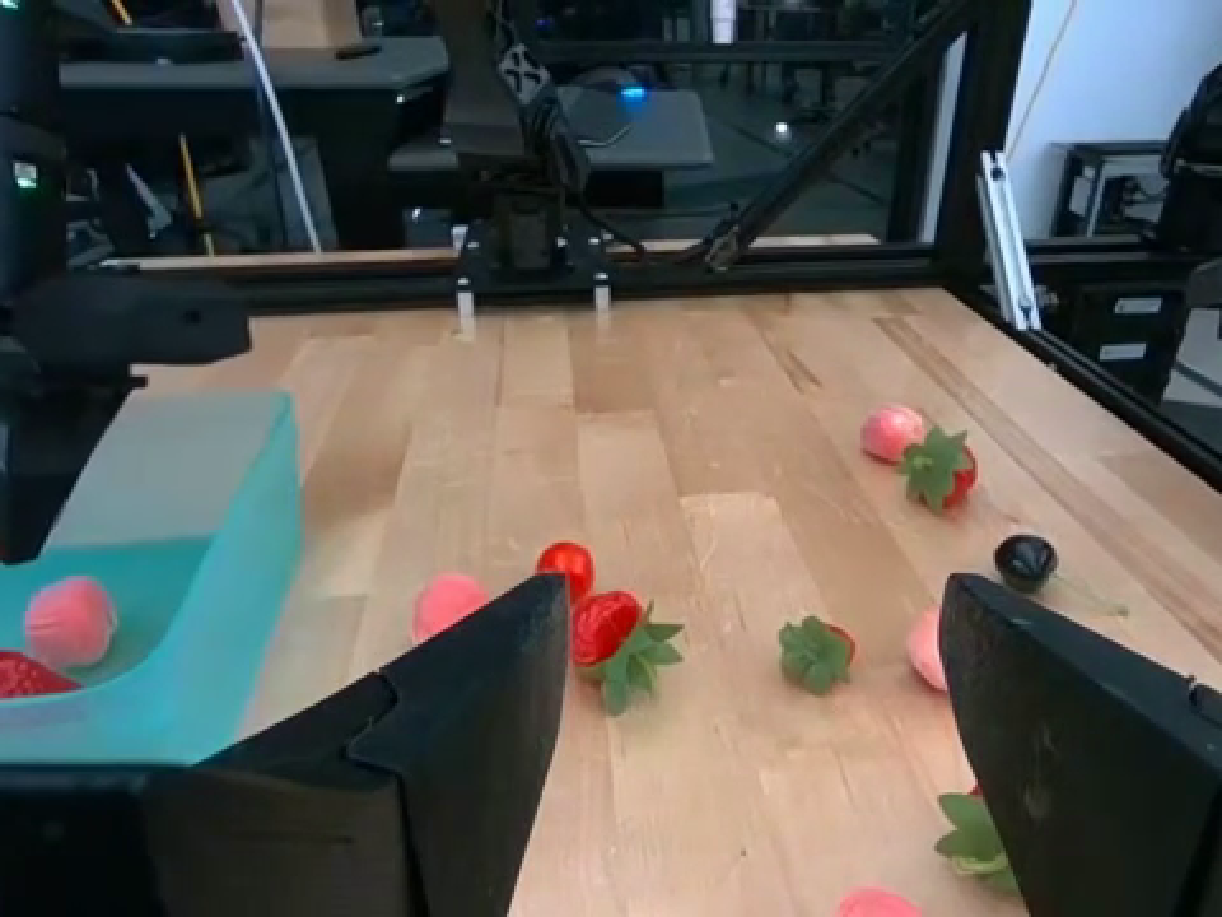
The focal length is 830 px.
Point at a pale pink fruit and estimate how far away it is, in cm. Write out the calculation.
Pixel: (894, 424)
Opposite edges: (869, 454), (912, 411)
Size in pixels = sqrt((912 - 869)**2 + (454 - 411)**2) = 61 px
True size ~ 3.2 cm
Distance = focal length * true size / size in pixels = 830 * 3.2 / 61 = 43.5 cm
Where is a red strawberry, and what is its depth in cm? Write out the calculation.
Pixel: (940, 462)
Opposite edges: (939, 429), (939, 508)
Size in pixels = 508 - 429 = 79 px
True size ~ 3.9 cm
Distance = focal length * true size / size in pixels = 830 * 3.9 / 79 = 41.0 cm
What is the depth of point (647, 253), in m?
0.705
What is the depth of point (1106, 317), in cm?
74.5
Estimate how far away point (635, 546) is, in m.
0.378
